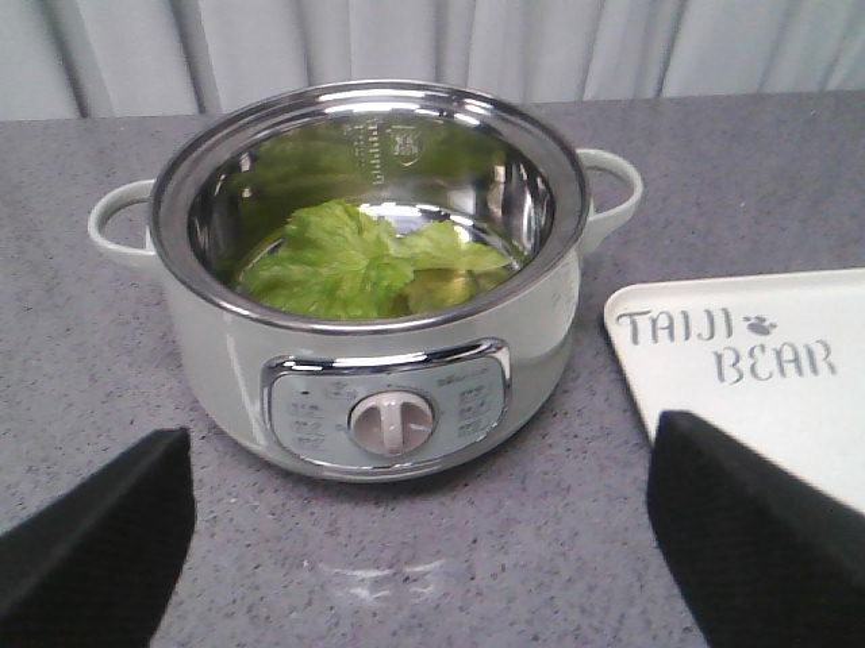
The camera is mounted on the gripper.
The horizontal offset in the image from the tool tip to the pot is 0.4 centimeters to the left.
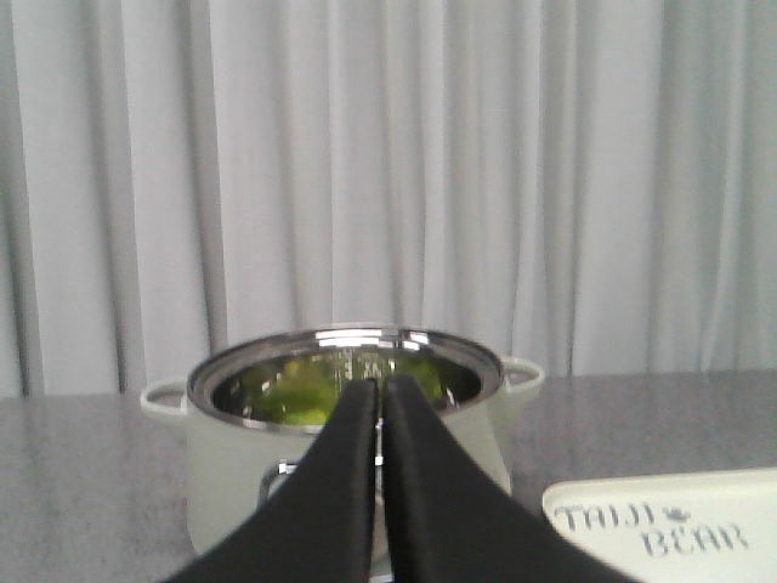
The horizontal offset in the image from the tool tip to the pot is 7.9 centimeters to the left.
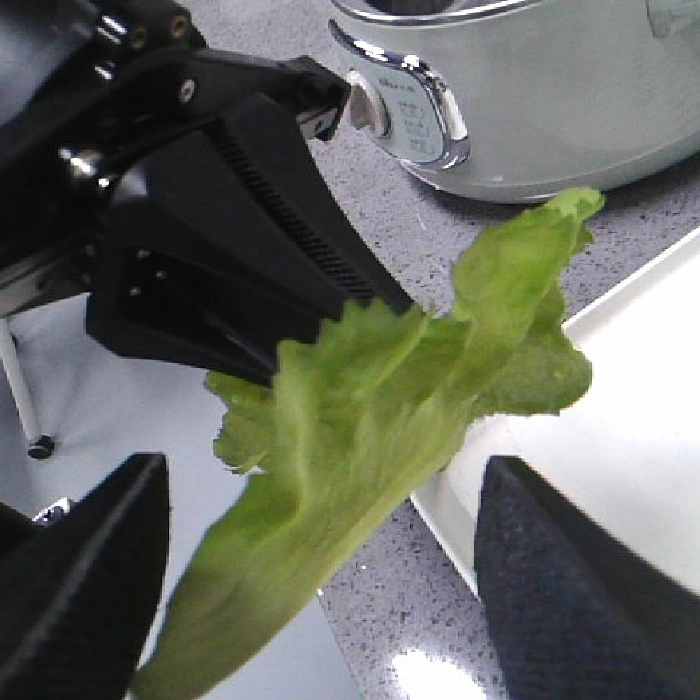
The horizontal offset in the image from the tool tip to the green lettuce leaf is 0.7 centimeters to the right.
